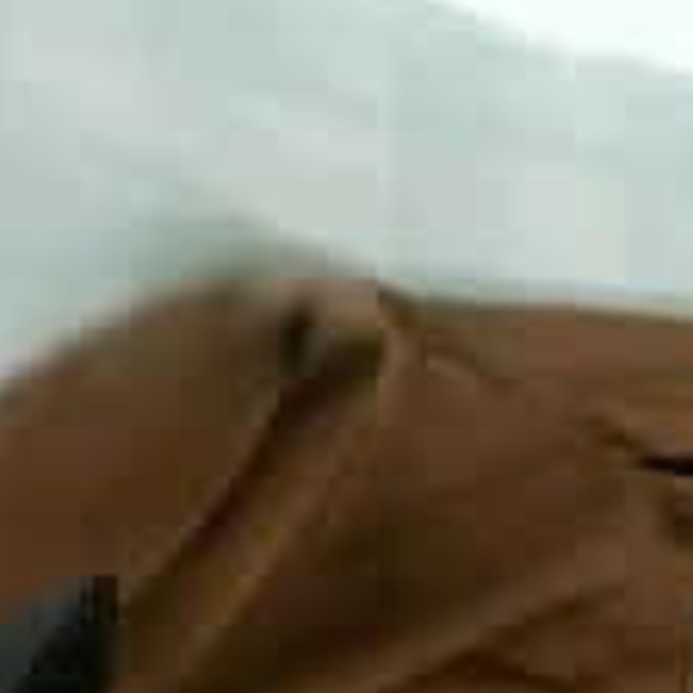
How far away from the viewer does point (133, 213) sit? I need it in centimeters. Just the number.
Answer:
39.0
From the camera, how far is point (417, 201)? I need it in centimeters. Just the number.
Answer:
42.5
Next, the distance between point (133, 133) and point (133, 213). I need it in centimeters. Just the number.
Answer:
2.2
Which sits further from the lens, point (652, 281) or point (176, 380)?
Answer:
point (652, 281)
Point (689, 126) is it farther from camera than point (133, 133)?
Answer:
yes
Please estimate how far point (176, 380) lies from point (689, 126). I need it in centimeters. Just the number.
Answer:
19.3
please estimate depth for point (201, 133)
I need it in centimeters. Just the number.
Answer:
40.2
